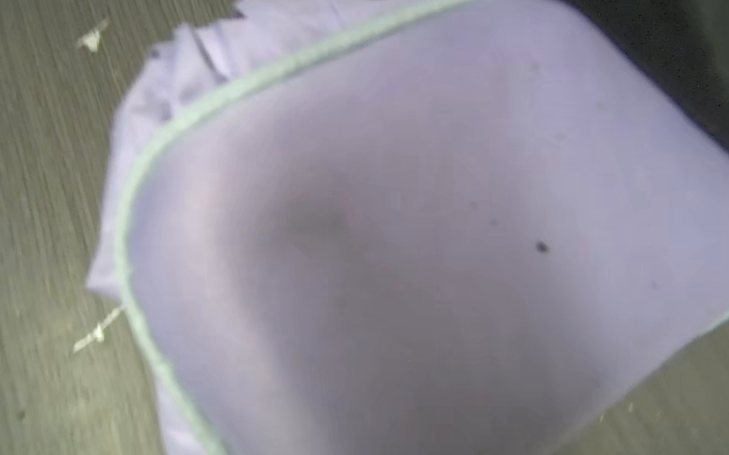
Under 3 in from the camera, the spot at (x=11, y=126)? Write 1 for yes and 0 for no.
0
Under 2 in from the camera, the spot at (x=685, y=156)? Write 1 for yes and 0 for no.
0
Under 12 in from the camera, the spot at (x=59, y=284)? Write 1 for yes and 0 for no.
1
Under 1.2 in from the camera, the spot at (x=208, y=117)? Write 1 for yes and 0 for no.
0
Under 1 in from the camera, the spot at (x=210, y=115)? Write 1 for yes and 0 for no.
0
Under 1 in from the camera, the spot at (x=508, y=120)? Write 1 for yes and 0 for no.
0
